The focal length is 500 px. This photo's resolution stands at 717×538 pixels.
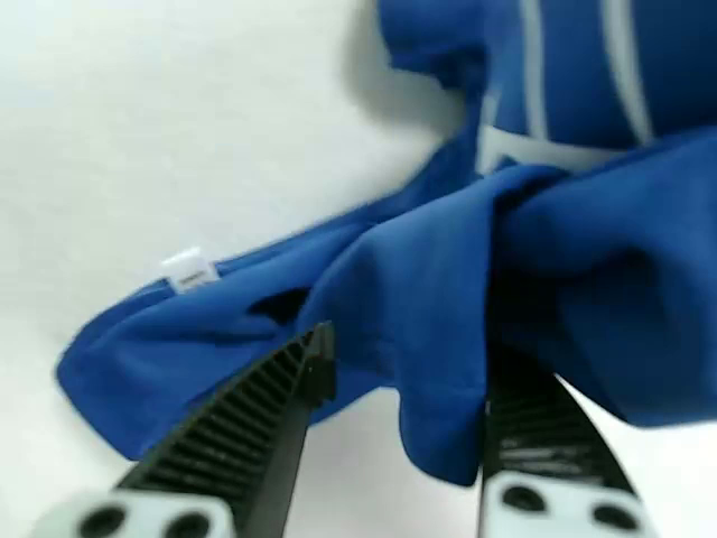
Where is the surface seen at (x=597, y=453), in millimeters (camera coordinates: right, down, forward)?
(40, 30, 85)

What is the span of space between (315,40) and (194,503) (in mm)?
196

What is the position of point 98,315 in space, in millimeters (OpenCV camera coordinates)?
(-108, 18, 211)

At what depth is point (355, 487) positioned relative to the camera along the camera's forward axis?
224mm

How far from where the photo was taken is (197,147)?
217mm

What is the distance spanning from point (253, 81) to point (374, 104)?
2.08 inches

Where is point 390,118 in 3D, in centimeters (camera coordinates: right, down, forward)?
(1.4, -6.7, 22.1)

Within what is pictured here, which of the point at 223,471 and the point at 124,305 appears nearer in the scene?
the point at 223,471

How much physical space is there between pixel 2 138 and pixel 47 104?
23 mm

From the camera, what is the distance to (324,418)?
0.728 ft

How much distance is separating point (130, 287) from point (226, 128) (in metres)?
0.080

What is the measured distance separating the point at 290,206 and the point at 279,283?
0.043 meters

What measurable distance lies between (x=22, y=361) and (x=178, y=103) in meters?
0.128

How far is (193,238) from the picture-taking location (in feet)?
0.715

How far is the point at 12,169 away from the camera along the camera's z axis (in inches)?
8.40

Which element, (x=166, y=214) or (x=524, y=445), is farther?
(x=166, y=214)

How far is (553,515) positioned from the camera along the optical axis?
0.233 feet

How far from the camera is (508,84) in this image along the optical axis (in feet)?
0.489

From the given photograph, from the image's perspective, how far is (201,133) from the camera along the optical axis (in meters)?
0.217

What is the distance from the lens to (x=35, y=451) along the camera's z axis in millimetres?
216
